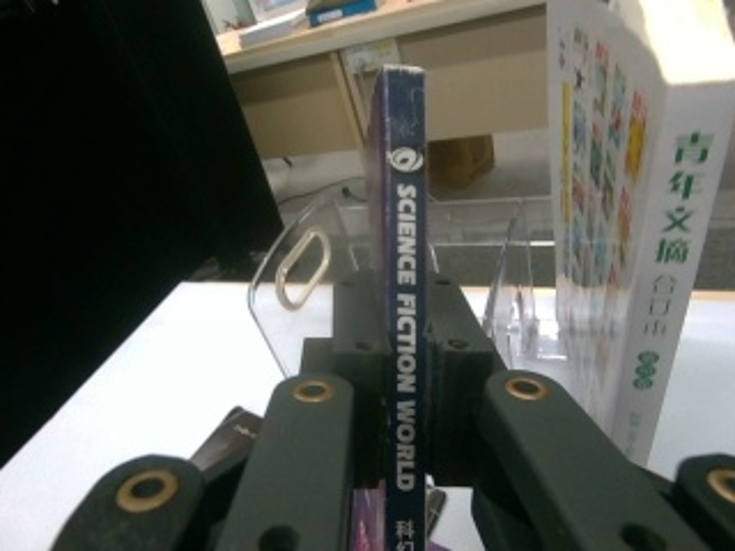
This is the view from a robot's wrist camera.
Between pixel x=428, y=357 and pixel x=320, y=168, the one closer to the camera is pixel x=428, y=357.
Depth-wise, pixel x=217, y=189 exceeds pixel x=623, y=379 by 136.7 centimetres.
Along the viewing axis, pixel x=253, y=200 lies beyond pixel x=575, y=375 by 122.1 centimetres.
